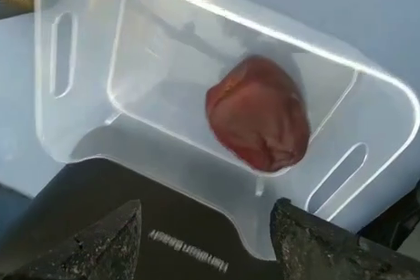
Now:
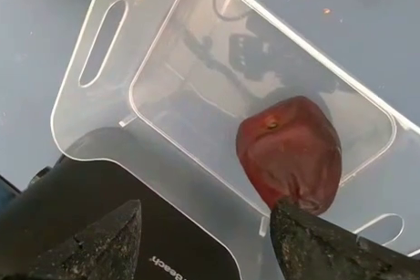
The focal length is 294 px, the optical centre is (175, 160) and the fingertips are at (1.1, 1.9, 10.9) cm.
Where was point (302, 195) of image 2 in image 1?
[271, 147]
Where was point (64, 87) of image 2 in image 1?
[41, 102]
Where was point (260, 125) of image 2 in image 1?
[220, 91]
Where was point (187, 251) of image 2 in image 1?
[185, 222]
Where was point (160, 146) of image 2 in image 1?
[148, 133]
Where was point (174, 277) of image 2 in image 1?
[173, 247]
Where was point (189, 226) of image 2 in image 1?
[186, 202]
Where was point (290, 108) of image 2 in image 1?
[242, 69]
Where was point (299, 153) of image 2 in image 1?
[256, 108]
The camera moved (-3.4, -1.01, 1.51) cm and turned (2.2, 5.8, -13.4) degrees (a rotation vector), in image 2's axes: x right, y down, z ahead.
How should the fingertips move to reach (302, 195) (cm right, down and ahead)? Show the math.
Same point in image 1: (271, 147)
Lens distortion: small
Without the rotation = (271, 147) rotated by (-2.2, -5.8, 13.4) degrees = (238, 177)
Disparity in x = 238 - 302 = -64 px
Pixels from centre = 238 - 175 = 63 px
Depth = (focal length · move right - pixels from centre · move ahead) / disparity = (294 · (-3.4) - 63 · 1.51) / (-64) = (-999.6 - 95.13) / (-64) = -1094.73 / (-64) = 17.1 cm
Right of the camera = (x - centre x) · depth / focal length = (302 - 175) · 17.1 / 294 = 7.4 cm
Down from the camera = (y - centre y) · depth / focal length = (195 - 160) · 17.1 / 294 = 2.0 cm
From the fingertips = (right, down, depth) - fingertips = (7.4, 2.0, 17.1) - (1.1, 1.9, 10.9) = (6.3, 0.1, 6.2) cm
Between the fingers? no
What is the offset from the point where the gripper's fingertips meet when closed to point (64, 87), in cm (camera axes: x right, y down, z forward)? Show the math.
Same point in image 1: (41, 102)
Lens distortion: small
Without the rotation = (41, 102) rotated by (-2.2, -5.8, 13.4) degrees = (22, 77)
Disparity in x = 22 - 64 = -42 px
Pixels from centre = 22 - 175 = -153 px
Depth = (focal length · move right - pixels from centre · move ahead) / disparity = (294 · (-3.4) - (-153) · 1.51) / (-42) = (-999.6 - (-231.03)) / (-42) = -768.57 / (-42) = 18.3 cm
Right of the camera = (x - centre x) · depth / focal length = (64 - 175) · 18.3 / 294 = -6.9 cm
Down from the camera = (y - centre y) · depth / focal length = (87 - 160) · 18.3 / 294 = -4.5 cm
From the fingertips = (right, down, depth) - fingertips = (-6.9, -4.5, 18.3) - (1.1, 1.9, 10.9) = (-8.0, -6.4, 7.4) cm
Between the fingers? no
